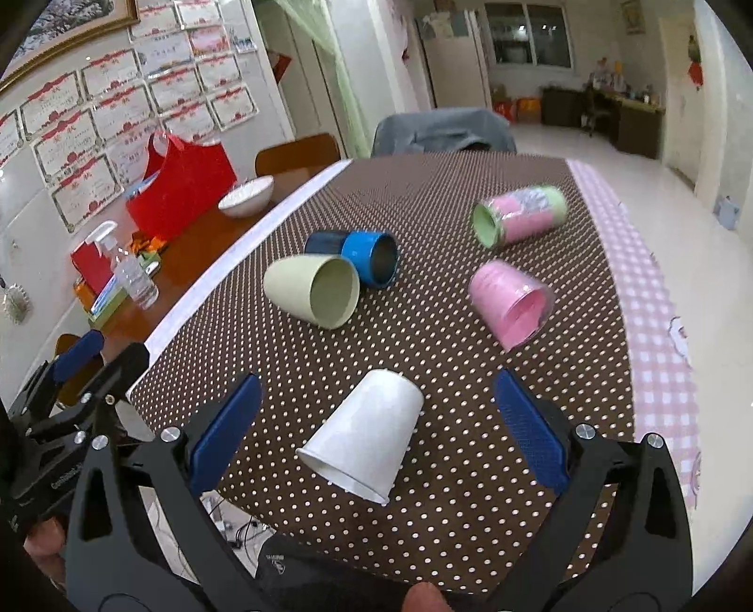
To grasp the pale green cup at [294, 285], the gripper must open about 7.2 centimeters.
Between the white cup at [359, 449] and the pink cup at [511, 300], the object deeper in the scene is the pink cup.
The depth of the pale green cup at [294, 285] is 29.6 centimeters.
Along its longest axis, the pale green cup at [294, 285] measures 11.5 centimeters.
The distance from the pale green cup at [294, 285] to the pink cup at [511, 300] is 21.1 centimeters.
